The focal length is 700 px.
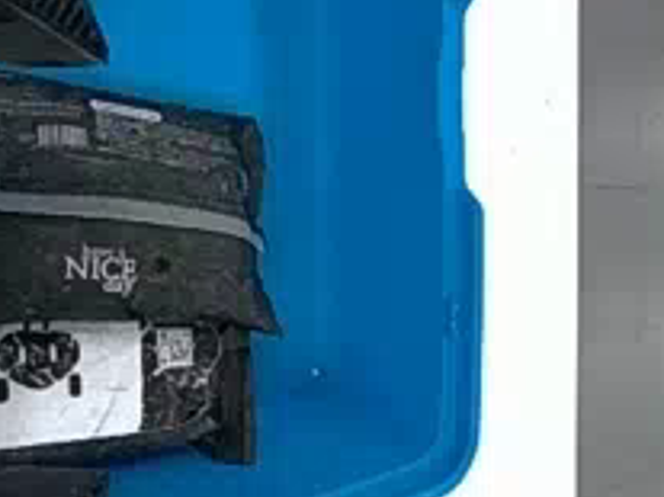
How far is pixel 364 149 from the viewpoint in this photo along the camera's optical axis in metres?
0.31

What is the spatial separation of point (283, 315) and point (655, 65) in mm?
1969

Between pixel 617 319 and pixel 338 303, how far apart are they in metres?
1.76

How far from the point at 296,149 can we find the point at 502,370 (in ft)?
0.64

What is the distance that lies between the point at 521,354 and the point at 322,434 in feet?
0.61

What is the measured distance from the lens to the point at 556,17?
1.436 ft

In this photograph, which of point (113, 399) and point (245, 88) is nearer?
point (113, 399)

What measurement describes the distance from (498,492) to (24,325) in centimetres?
30.5

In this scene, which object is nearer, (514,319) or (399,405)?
(399,405)

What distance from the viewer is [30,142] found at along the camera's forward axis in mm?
222

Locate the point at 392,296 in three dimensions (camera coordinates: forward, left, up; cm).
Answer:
(29.8, -2.6, -2.1)

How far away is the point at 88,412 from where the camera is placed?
0.23 metres

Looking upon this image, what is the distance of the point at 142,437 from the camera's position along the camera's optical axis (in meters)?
0.24

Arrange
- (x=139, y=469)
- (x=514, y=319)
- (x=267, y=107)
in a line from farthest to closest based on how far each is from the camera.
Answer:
(x=514, y=319)
(x=267, y=107)
(x=139, y=469)

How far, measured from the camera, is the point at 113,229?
8.86 inches

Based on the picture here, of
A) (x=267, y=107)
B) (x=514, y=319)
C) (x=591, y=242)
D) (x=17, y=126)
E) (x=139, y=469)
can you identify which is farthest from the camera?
(x=591, y=242)

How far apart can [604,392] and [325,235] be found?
176.6 cm

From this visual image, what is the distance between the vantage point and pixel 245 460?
25.9cm

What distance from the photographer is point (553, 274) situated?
0.44 metres

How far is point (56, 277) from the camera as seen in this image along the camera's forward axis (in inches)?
8.36

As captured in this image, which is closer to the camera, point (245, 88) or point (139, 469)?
point (139, 469)

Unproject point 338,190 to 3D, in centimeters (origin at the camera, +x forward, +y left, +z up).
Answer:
(31.6, -0.3, 2.6)

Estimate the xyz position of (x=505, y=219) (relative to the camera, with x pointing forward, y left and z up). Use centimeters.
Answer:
(41.4, -10.4, 1.7)
